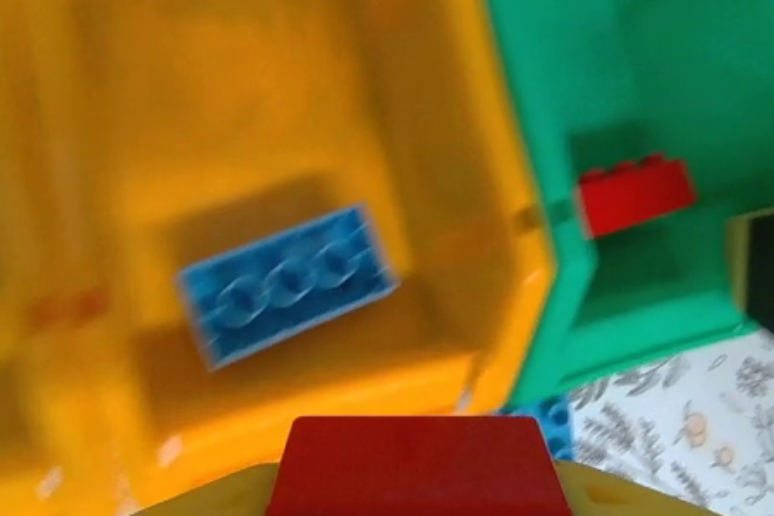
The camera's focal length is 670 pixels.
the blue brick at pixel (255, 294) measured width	3 cm.
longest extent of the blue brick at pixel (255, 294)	6 cm.
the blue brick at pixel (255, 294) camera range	21 cm.
